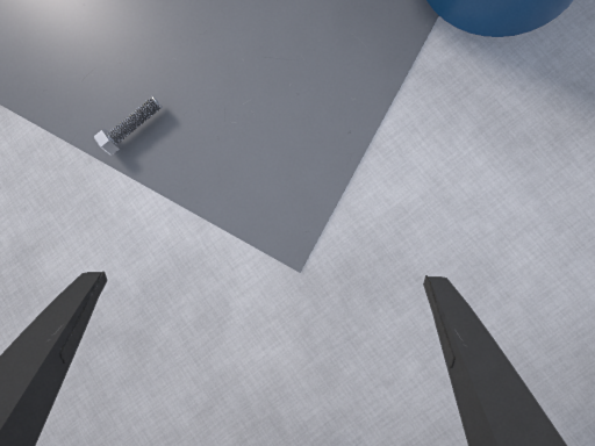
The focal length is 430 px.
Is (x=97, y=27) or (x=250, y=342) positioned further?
(x=97, y=27)

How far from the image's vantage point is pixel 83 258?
233mm

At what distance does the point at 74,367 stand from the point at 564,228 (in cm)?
25.1

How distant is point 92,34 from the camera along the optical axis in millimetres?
246

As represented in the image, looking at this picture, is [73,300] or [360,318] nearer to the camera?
[73,300]

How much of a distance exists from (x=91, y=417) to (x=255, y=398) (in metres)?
0.087

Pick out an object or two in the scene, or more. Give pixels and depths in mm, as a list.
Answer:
- bolt (127,127): 226 mm

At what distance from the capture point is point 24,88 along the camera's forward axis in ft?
0.817

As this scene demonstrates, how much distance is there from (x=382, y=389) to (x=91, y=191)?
0.600 feet

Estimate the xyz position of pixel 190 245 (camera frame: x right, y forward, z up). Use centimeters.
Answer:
(-5.6, 22.4, -1.2)

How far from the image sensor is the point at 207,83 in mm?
231

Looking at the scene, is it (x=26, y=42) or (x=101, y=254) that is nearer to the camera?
(x=101, y=254)

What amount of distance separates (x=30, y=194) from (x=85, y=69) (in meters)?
0.077

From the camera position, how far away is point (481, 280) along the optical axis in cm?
20.0

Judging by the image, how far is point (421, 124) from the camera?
21.2cm

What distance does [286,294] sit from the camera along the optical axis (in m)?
0.214

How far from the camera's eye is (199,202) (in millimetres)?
225

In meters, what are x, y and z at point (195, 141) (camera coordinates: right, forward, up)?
(-0.054, 0.229, 0.043)
